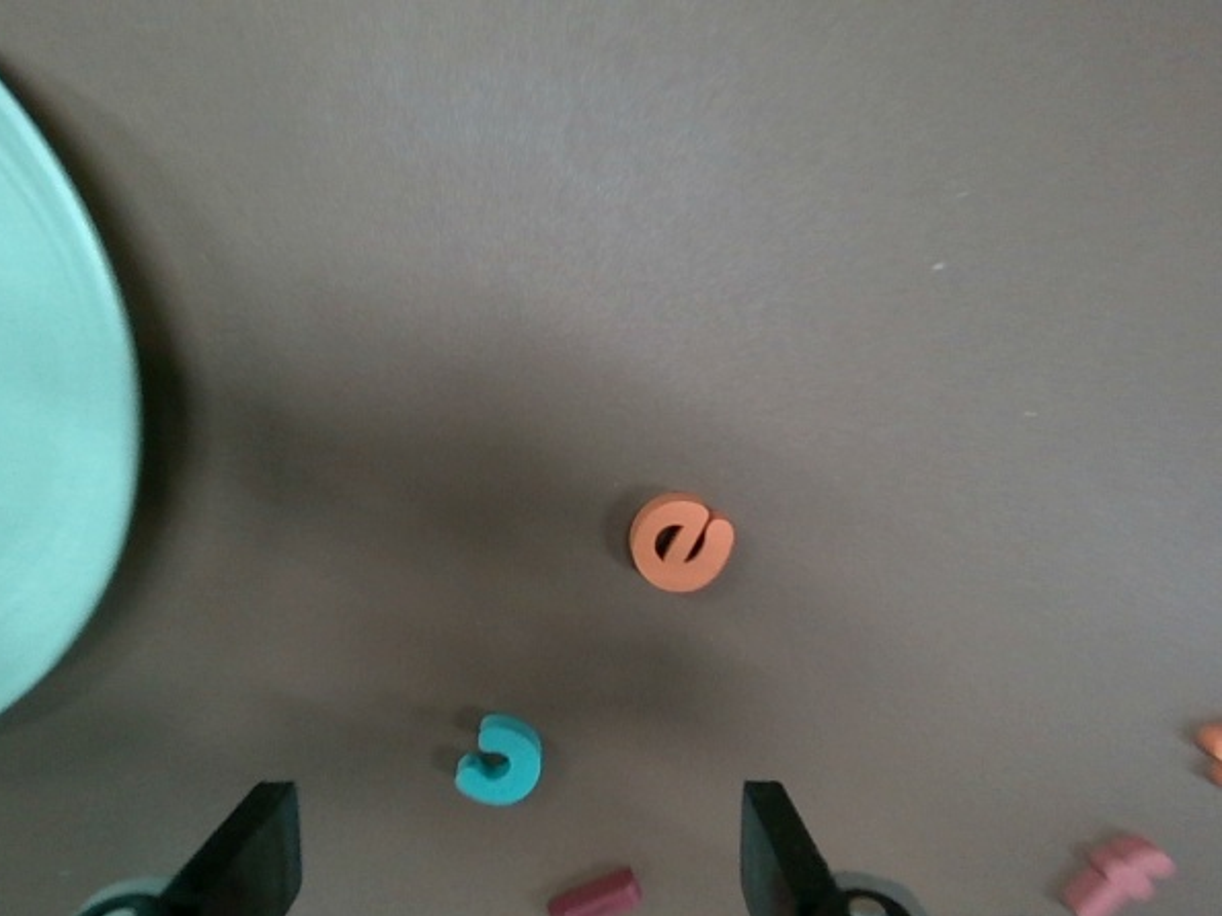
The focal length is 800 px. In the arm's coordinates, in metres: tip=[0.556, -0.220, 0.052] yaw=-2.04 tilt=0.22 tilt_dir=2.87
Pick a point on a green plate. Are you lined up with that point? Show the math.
Green plate: at (11, 409)
Where the gripper would land: (524, 661)
Offset right in the image ≈ -0.121 m
Offset up in the image ≈ 0.075 m
Image right, in the arm's axes = (cos(yaw), sin(yaw)) = (cos(-2.04), sin(-2.04)) = (-0.452, -0.892)
Image up, in the arm's axes = (-sin(yaw), cos(yaw)) = (0.892, -0.452)
Move = offset right * image right + offset up * image up = -0.121 * (-0.452, -0.892) + 0.075 * (0.892, -0.452) = (0.122, 0.074) m
New position = tip + move = (0.556, -0.220) + (0.122, 0.074) = (0.678, -0.146) m
Distance to move = sqrt(0.122^2 + 0.074^2) = 0.143 m
Lined up (within 0.02 m)? 0.143 >= 0.02, so no
